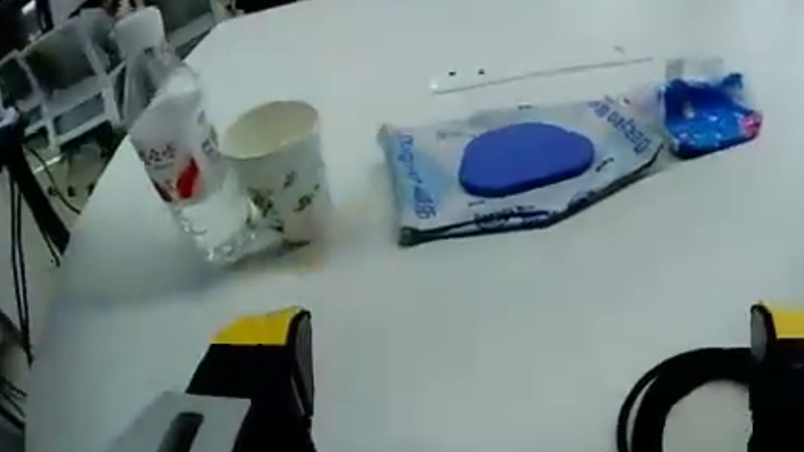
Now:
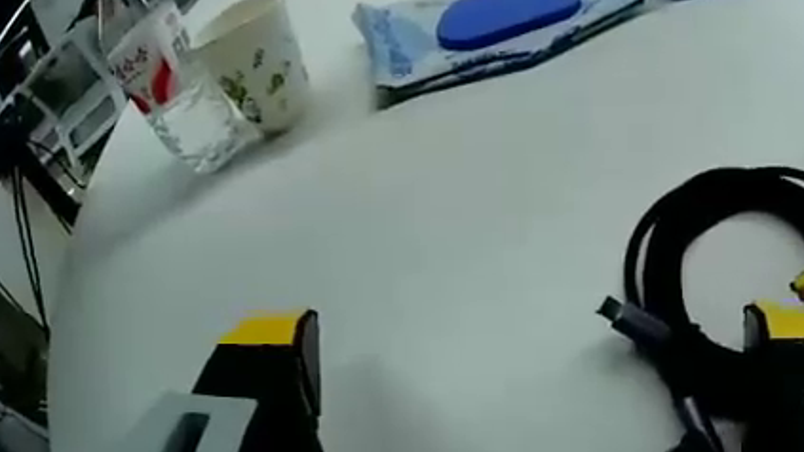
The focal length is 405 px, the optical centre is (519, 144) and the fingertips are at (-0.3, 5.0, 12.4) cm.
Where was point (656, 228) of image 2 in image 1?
[646, 393]
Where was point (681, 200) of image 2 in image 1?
[668, 371]
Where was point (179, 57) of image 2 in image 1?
[208, 159]
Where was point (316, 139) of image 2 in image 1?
[337, 262]
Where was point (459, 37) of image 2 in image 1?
[480, 183]
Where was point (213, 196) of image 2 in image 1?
[227, 295]
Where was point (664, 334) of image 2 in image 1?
out of view
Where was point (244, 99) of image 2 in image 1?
[269, 211]
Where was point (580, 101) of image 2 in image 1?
[590, 270]
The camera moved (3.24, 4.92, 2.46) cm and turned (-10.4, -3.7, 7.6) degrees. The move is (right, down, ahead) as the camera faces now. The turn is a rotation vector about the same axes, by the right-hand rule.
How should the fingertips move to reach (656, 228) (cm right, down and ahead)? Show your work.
Same point in image 1: (646, 393)
Lens distortion: too large to triangulate
Depth by eye ≈ 14.9 cm
Right of the camera ≈ 5.3 cm
Down from the camera ≈ 3.3 cm
Offset = (right, down, depth) - fingertips = (5.3, 3.3, 14.9) - (-0.3, 5.0, 12.4) = (5.6, -1.7, 2.5) cm
Between the fingers? no
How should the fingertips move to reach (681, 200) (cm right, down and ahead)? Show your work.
Same point in image 1: (668, 371)
Lens distortion: too large to triangulate
Depth by eye ≈ 15.8 cm
Right of the camera ≈ 6.7 cm
Down from the camera ≈ 2.3 cm
Offset = (right, down, depth) - fingertips = (6.7, 2.3, 15.8) - (-0.3, 5.0, 12.4) = (7.0, -2.7, 3.4) cm
Between the fingers? no
